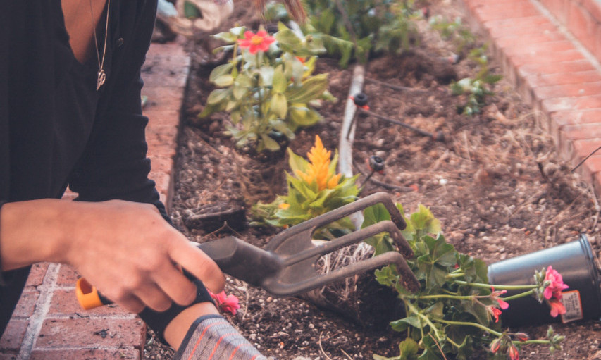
Of the point at <332, 16> and the point at <127, 216>, the camera is closer to the point at <127, 216>.
The distance from the camera to the green leafy plant at <268, 85> exceeds that to the metal fork tine at <344, 274> by 593 mm.
Between the garden fork and the point at <577, 281>, the one that comes first in depth is the garden fork.
The estimated depth of the point at <304, 209> from the camera is 1082 mm.
Straight-line distance, the metal fork tine at <344, 274> to the garden fork at <299, 254>: 41 mm.
The point at <304, 209> and the green leafy plant at <268, 85> sit about 305 mm from each other.
The point at <127, 216> lies at a distance from the point at <332, 16> of about 1061 mm.
